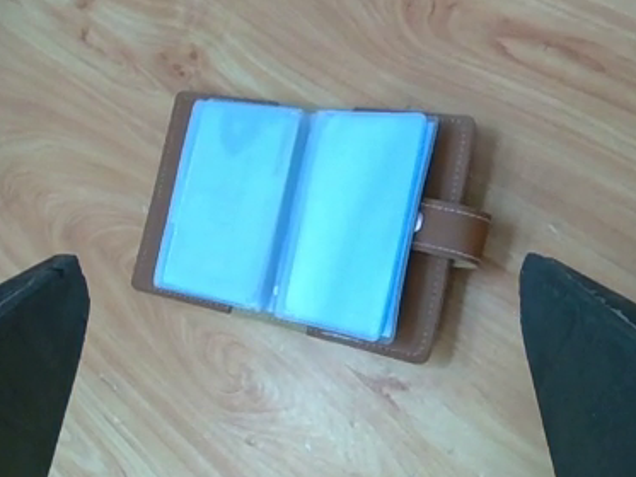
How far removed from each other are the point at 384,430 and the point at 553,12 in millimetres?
193

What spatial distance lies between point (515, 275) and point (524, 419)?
0.057 meters

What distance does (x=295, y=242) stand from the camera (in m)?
0.328

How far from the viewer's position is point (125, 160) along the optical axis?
38.6 cm

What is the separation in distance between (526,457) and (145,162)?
9.06 inches

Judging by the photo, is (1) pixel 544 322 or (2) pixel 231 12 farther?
(2) pixel 231 12

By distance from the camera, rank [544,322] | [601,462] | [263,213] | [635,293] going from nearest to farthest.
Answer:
1. [601,462]
2. [544,322]
3. [635,293]
4. [263,213]

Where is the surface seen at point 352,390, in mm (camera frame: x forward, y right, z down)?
(323, 14, 66)

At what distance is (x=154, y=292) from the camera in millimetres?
360

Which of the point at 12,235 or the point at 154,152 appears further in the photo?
the point at 12,235

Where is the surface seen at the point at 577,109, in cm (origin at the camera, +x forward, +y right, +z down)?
(30.4, 10.8, -5.4)

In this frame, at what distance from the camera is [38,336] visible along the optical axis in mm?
123

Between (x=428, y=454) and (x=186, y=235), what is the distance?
0.148m

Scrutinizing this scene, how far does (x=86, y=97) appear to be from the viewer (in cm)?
40.3

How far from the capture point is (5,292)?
0.386 ft

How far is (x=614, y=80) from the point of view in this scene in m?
0.300

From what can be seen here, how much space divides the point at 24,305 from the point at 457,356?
0.222m

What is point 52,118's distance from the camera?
0.410m

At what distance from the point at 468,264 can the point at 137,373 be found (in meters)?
0.174

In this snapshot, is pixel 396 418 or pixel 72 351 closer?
pixel 72 351

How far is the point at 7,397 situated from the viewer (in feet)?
0.364

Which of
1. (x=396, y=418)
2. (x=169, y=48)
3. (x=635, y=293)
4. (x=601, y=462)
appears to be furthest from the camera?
(x=169, y=48)

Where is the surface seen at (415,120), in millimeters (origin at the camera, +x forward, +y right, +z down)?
(302, 40, -49)
